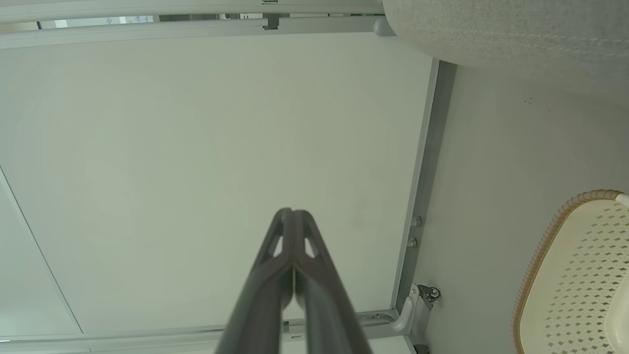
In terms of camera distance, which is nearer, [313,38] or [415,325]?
[313,38]

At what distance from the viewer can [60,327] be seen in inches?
38.61

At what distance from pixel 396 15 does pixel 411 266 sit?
2.961 ft

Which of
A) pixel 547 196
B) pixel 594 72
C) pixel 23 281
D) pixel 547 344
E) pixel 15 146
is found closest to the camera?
pixel 594 72

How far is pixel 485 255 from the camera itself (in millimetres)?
762

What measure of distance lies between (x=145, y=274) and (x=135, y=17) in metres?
0.764

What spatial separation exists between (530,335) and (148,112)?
89.8cm

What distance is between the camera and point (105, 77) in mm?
702

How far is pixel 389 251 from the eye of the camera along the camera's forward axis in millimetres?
1052

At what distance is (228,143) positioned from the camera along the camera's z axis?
816mm

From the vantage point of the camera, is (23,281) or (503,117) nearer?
(503,117)

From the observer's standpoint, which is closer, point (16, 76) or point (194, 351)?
point (16, 76)

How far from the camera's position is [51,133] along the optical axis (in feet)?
2.391

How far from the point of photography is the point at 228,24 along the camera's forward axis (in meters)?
0.708

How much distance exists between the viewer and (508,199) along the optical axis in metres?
0.686

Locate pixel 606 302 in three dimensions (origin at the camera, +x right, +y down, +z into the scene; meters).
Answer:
(0.423, 0.182, 0.451)

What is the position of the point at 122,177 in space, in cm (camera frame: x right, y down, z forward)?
(-54.3, 0.0, 80.5)

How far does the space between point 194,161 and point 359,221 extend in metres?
0.539

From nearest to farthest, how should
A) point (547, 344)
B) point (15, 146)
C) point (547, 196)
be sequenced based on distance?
point (547, 344) → point (547, 196) → point (15, 146)

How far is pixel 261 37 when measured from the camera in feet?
2.399

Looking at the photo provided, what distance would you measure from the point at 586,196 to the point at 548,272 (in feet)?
0.433

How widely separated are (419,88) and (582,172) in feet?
1.375

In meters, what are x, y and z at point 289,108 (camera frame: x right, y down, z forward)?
(-0.068, -0.179, 0.806)
